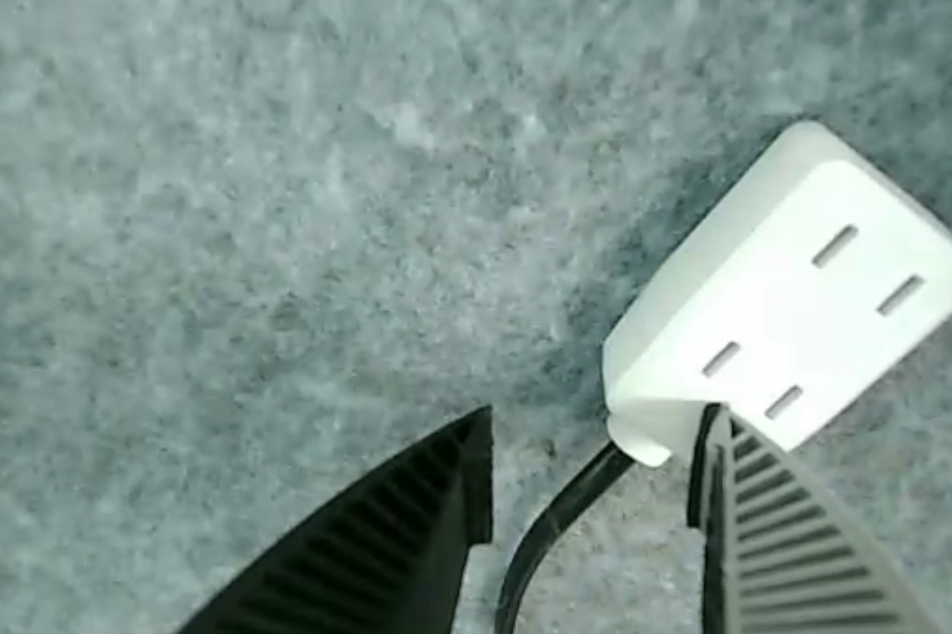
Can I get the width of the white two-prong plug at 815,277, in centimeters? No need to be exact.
The real-world width of the white two-prong plug at 815,277 is close to 4 centimeters.
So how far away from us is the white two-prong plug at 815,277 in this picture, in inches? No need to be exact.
From the viewpoint of this photo, the white two-prong plug at 815,277 is 5 inches away.
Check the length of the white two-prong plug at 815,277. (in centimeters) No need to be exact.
Along its longest axis, the white two-prong plug at 815,277 measures 6 centimeters.
